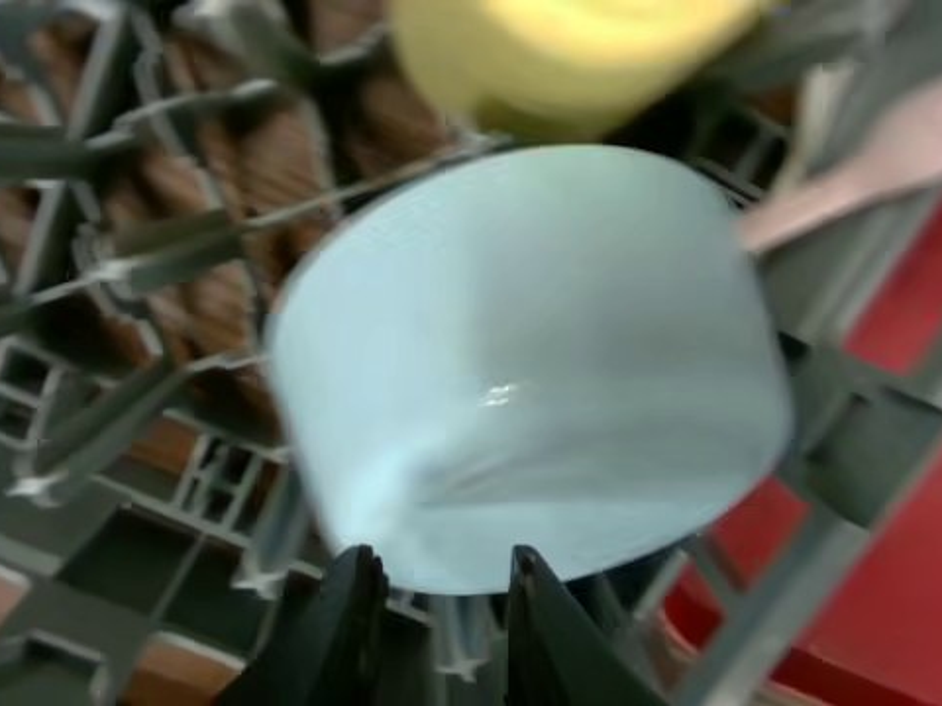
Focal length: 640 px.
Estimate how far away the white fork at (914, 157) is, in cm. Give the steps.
True size ≈ 2.0 cm
Opposite edges: (894, 106), (926, 186)
Size in pixels = sqrt((926 - 894)^2 + (186 - 106)^2) = 86 px
Distance from the camera = focal length * true size / size in pixels = 640 * 2.0 / 86 = 14.9 cm
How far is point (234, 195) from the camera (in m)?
0.209
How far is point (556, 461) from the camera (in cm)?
11.3
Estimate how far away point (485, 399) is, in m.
0.108
